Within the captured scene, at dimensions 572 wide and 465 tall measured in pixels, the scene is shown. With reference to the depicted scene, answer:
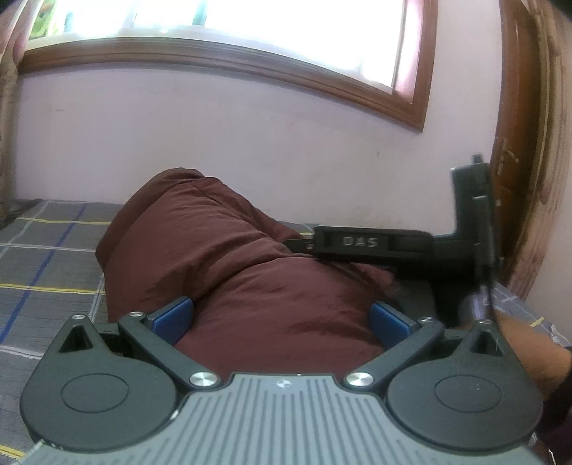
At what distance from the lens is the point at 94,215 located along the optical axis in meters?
0.45

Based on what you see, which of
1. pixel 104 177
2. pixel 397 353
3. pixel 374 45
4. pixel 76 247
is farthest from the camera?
pixel 374 45

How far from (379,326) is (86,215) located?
0.56 m

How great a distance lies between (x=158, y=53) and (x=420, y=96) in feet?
2.23

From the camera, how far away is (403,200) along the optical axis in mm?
739

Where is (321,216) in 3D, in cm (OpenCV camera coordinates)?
(8.8, -5.5, 66.1)

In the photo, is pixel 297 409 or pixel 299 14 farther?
pixel 299 14

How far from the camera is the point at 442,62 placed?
2.010 feet

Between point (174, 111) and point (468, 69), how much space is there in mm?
962

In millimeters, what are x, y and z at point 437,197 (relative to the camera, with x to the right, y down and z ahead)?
(505, -136, 785)

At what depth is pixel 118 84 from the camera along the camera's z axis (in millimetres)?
380

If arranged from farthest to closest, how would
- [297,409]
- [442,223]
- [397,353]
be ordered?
[442,223] > [397,353] > [297,409]

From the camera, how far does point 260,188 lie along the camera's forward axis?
578 mm

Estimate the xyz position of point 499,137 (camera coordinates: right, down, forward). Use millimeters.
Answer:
(888, -419, 790)

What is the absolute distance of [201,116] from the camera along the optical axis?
18.68 inches

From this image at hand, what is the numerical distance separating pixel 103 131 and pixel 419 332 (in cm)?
57.2

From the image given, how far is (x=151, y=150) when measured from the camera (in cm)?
46.2

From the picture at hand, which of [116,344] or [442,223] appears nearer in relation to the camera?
[116,344]

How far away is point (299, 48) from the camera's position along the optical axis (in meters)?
0.54

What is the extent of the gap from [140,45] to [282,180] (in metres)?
0.44

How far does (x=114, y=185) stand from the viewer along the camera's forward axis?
45.5cm

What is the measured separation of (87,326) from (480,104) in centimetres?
115.9

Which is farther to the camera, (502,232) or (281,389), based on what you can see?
(502,232)
